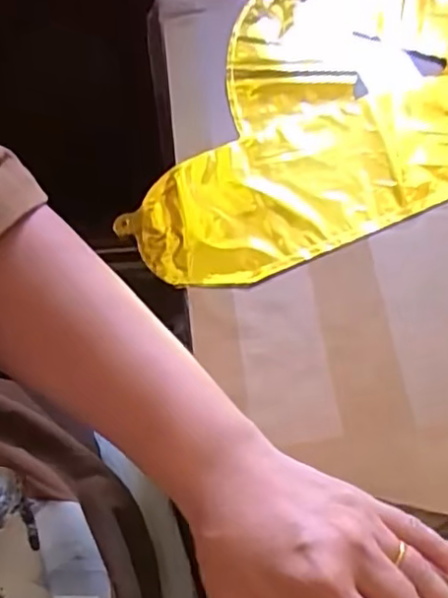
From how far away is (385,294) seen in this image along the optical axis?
1.242ft

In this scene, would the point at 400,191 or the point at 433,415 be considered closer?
the point at 433,415

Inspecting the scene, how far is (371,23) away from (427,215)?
20.0 centimetres

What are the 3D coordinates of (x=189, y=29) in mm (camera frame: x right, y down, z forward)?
(-26, -212, 541)

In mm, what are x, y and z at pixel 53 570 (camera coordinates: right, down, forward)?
(-104, 166, 350)

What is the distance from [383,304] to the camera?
374 mm

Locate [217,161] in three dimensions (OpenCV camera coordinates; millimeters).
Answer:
(-3, -91, 444)

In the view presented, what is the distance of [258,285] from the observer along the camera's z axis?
0.39 meters

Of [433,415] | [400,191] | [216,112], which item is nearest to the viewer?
[433,415]

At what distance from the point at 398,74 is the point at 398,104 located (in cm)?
2.6

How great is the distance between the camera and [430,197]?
0.42 metres

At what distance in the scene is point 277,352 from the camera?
36.2 centimetres

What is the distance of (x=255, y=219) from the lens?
16.43 inches

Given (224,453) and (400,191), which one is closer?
(224,453)

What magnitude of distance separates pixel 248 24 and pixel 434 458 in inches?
15.08

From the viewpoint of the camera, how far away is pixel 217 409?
0.29 meters

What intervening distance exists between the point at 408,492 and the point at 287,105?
0.29 metres

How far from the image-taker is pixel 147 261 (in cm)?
41.5

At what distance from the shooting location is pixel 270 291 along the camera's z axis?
1.265 feet

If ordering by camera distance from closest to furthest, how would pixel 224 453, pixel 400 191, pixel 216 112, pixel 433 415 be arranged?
pixel 224 453
pixel 433 415
pixel 400 191
pixel 216 112

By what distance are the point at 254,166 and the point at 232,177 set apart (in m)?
0.02

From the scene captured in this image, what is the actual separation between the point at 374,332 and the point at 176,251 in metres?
0.14
